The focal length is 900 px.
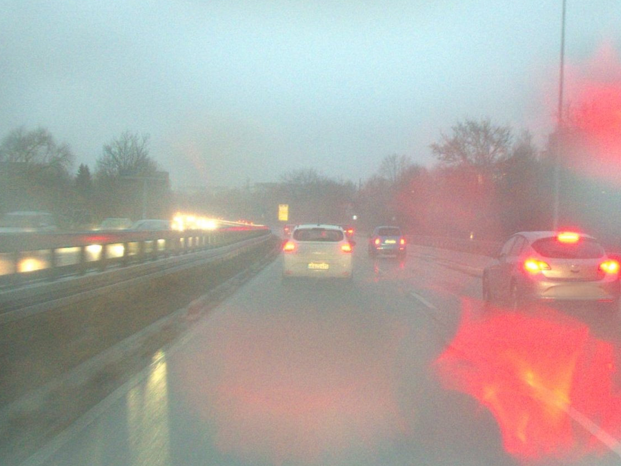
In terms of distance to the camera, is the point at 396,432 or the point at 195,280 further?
the point at 195,280

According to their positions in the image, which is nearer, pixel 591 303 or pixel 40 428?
pixel 40 428

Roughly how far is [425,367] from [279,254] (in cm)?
1126

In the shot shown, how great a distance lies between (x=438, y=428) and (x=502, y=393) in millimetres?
1566

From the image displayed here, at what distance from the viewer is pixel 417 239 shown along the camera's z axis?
4158 centimetres

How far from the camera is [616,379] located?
13777 mm

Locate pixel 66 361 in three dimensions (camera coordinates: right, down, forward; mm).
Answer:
(-2448, 1231, 9166)

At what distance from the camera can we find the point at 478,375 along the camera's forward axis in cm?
942

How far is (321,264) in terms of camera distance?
67.2ft

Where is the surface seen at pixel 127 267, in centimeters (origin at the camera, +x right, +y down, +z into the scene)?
(-314, 57, 1559)

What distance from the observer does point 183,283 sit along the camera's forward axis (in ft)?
68.6

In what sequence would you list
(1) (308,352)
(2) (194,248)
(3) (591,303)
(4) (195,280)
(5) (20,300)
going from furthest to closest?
(2) (194,248), (4) (195,280), (1) (308,352), (3) (591,303), (5) (20,300)

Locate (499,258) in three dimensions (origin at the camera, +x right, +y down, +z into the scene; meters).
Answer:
(3.02, 0.38, 14.22)

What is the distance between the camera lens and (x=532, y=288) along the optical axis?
1422 centimetres

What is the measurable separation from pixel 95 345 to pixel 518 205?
700cm

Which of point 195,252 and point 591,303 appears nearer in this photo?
point 591,303

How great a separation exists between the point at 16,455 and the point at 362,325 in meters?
14.7

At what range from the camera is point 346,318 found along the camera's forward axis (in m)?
20.5

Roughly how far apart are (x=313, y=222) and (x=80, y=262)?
8.42m

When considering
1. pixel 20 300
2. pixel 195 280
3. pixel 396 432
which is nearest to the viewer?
pixel 396 432

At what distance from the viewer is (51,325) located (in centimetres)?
1159

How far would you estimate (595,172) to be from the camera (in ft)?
46.0

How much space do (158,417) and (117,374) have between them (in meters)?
2.15
